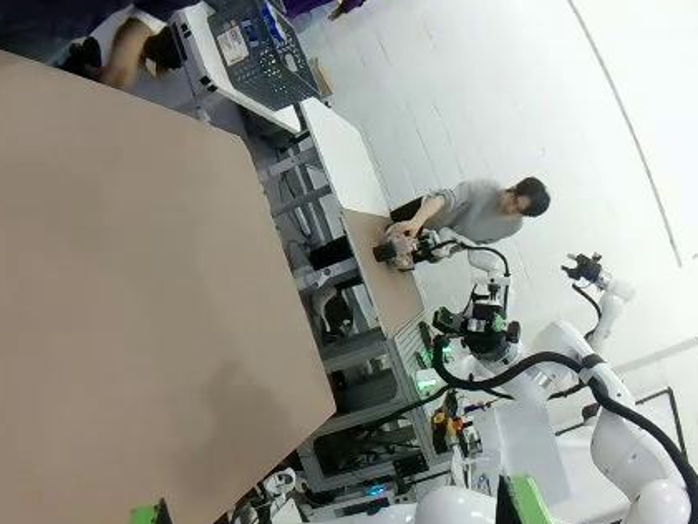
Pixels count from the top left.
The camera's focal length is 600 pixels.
(1) Would you say the surface at column 468, row 475 or the surface at column 491, row 354 is farther from the camera? Reply in plain English.
Solution: The farther one is the surface at column 468, row 475.
(2) So how far is the surface at column 473, row 519 from the surface at column 465, row 0? Reply in plain English.
Solution: roughly 3857 millimetres
(3) Distance of the surface at column 473, row 519 from the lens? Reply in plain English.
Solution: Somewhere near 831 millimetres.
(4) What's the range from the camera to the surface at column 610, row 12? Reply in plain English.
Solution: Somewhere near 3641 millimetres.
(5) Which one's further back, the surface at column 465, row 0 or the surface at column 125, row 490? Reply in plain English.
Solution: My answer is the surface at column 465, row 0.
(6) Please tell me the depth of the surface at column 43, row 344 as seen from the camera. Reply in plain English.
Solution: Looks like 510 millimetres.
